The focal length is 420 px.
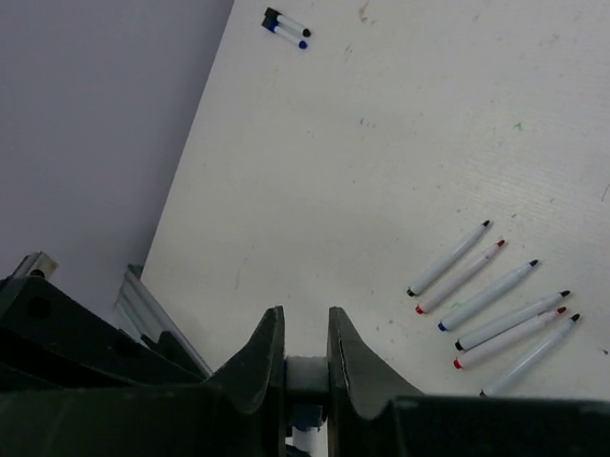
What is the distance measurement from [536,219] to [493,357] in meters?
0.103

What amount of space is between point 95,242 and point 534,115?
0.669m

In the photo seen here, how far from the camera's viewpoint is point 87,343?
0.147 metres

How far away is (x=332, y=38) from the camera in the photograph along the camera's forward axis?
49.4 cm

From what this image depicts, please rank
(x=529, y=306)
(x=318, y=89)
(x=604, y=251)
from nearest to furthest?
1. (x=604, y=251)
2. (x=529, y=306)
3. (x=318, y=89)

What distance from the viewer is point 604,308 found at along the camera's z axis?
0.848ft

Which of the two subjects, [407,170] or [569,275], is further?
[407,170]

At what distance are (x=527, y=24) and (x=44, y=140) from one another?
623 millimetres

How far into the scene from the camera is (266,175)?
53.4cm

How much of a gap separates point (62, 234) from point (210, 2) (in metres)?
0.443

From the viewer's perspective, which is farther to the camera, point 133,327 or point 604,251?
point 133,327

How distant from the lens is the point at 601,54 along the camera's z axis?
0.947 feet

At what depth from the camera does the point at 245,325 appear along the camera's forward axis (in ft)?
1.665

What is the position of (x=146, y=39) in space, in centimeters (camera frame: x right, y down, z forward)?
(-24.2, -28.9, 65.9)

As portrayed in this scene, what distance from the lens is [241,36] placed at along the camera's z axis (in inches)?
25.37

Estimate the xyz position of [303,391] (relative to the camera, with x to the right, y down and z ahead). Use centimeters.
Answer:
(0.0, 4.4, 11.1)

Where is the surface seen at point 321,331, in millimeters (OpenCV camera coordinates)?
(16, 104, 421)

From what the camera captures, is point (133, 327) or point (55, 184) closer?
point (55, 184)

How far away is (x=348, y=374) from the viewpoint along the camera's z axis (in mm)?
86

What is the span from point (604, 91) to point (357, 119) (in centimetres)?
21.7

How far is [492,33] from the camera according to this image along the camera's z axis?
1.152 ft

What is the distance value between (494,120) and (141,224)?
2.008ft

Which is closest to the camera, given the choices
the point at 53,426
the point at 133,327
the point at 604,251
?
the point at 53,426
